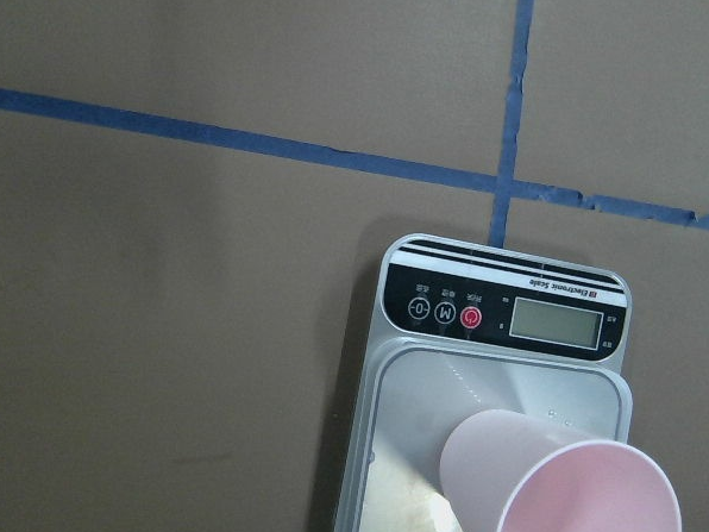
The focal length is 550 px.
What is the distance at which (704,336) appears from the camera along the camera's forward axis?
0.35 m

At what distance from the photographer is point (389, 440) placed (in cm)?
27.6

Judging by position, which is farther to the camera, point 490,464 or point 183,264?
point 183,264

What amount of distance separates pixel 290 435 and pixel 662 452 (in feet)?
0.76

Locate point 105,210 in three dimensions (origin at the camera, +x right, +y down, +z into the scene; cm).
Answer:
(-12.6, -2.8, 27.8)

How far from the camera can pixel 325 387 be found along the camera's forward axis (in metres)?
0.30

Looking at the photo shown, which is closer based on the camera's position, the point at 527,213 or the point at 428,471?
the point at 428,471

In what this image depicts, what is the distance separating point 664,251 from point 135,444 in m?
0.32

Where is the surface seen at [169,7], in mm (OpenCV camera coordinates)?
(-94, -131, 281)

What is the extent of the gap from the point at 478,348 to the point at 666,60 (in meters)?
0.21

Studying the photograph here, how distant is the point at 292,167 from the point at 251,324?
8.6 cm

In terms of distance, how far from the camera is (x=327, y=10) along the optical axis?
297 mm

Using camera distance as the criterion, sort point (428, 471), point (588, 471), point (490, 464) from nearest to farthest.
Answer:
point (490, 464) → point (588, 471) → point (428, 471)

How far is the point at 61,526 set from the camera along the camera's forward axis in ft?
0.91

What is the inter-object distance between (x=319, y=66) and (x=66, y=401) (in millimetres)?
217

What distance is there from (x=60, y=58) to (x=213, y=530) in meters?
0.25

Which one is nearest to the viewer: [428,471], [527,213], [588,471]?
[588,471]

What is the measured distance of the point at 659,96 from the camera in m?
0.34

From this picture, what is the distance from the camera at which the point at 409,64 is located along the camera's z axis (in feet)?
1.00

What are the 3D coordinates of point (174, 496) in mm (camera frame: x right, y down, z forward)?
(-94, 121, 287)

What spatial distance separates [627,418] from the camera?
0.30 m

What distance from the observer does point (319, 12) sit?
0.30 meters

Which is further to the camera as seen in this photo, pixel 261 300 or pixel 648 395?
pixel 648 395
